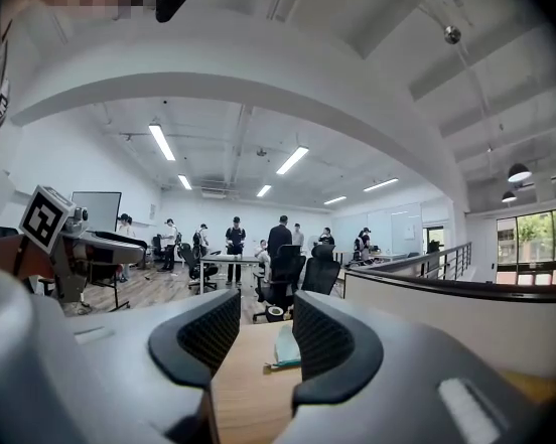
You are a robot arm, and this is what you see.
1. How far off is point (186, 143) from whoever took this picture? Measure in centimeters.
~316 cm
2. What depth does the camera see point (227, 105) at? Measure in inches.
~89 in
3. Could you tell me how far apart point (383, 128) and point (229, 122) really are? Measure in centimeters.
~280 cm
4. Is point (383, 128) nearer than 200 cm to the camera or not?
yes
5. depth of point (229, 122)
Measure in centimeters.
~272 cm
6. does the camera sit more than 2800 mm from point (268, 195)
yes
